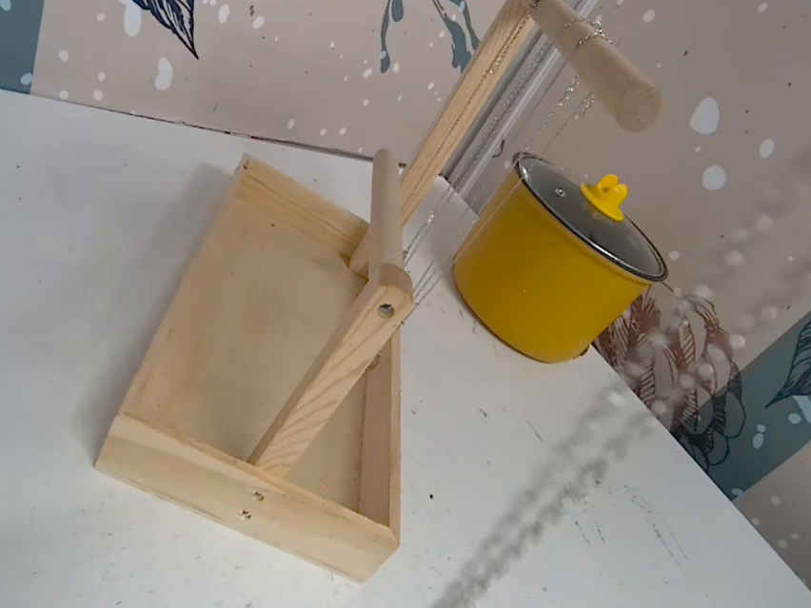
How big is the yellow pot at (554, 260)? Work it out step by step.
Real span ~ 15.2 cm
Edges: (495, 192), (614, 319)
Span in the image = sqrt((614 - 495)**2 + (319 - 192)**2) = 174 px
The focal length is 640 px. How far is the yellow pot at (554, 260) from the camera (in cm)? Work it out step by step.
Depth = focal length * real span / span in the image = 640 * 15.2 / 174 = 55.9 cm
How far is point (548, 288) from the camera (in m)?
0.57
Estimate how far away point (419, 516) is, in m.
0.40
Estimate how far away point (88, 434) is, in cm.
32.0
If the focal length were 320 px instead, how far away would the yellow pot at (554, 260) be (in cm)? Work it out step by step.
Depth = focal length * real span / span in the image = 320 * 15.2 / 174 = 28.0 cm
